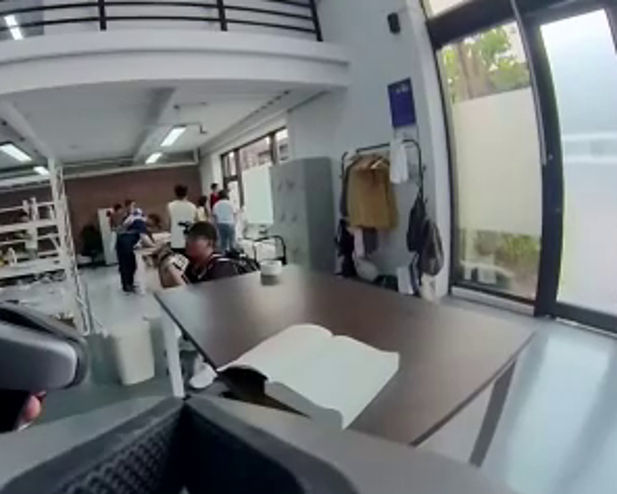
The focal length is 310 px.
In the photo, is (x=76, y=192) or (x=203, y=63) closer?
(x=203, y=63)

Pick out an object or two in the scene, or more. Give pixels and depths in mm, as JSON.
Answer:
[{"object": "book", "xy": [317, 367], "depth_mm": 671}]

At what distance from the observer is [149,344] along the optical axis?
5.999 ft

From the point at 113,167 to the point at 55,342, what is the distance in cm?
608.1

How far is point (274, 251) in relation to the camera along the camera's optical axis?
4900mm

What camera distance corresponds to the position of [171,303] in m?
1.178

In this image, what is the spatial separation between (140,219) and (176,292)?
3896mm

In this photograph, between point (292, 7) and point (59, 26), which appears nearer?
point (59, 26)

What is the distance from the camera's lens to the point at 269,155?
565.5 cm

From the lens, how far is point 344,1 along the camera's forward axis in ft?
11.345

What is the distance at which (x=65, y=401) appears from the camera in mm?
1503

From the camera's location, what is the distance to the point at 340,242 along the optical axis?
3936mm

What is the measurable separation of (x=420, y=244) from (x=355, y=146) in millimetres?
1571

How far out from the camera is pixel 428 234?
2.941 metres

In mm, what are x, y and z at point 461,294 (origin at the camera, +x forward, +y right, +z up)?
(3408, 1615, -481)

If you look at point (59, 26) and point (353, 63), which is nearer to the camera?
point (59, 26)

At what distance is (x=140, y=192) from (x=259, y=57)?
11.161 ft

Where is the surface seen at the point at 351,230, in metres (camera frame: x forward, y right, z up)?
(3.761, 0.487, 0.188)
